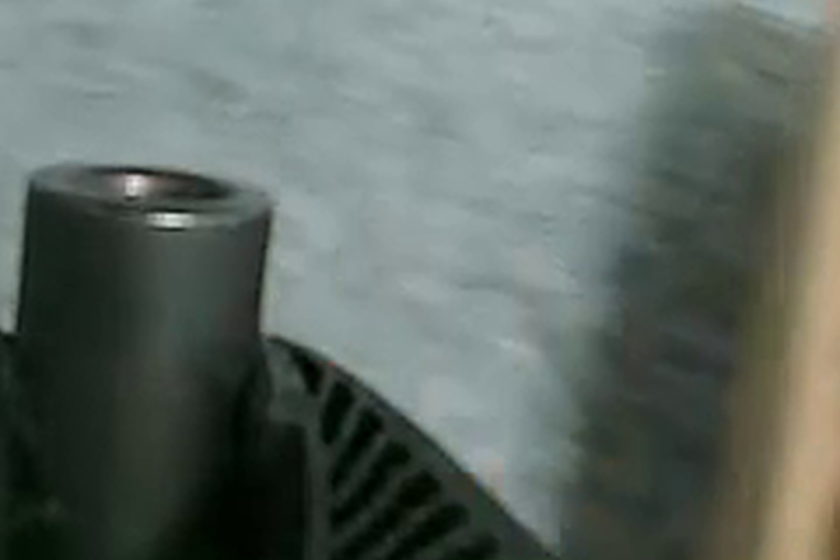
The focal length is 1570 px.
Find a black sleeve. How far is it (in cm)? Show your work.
Position in the image: (131, 411)
Endpoints: (9, 413), (242, 438)
Size in pixels = sqrt((242 - 9)^2 + (438 - 413)^2) = 234 px
True size ≈ 1.8 cm
Distance from the camera = focal length * true size / size in pixels = 1570 * 1.8 / 234 = 12.1 cm
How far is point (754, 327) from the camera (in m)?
0.26
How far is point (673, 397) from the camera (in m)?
0.25
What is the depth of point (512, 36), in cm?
31.0
